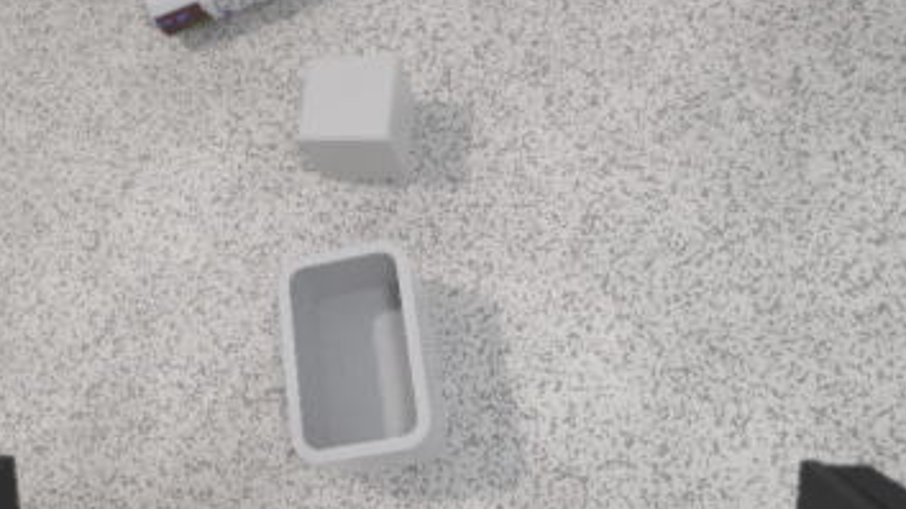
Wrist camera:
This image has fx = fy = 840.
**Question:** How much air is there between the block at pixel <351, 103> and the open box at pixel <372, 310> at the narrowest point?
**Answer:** approximately 3.9 cm

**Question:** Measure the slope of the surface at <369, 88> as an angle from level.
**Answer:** approximately 0°

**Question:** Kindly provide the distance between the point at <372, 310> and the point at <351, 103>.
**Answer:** approximately 7.4 cm

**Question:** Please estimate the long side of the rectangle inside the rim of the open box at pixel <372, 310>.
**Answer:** approximately 6.1 cm

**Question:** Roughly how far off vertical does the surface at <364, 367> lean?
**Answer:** approximately 90°

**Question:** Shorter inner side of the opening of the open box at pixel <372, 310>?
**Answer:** approximately 3.7 cm

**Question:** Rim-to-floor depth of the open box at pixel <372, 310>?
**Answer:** approximately 3.3 cm

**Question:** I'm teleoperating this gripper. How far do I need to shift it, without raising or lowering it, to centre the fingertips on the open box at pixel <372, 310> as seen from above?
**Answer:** approximately 7.5 cm

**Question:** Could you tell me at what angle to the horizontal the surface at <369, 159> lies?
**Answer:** approximately 90°

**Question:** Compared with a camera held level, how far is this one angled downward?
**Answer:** approximately 68°

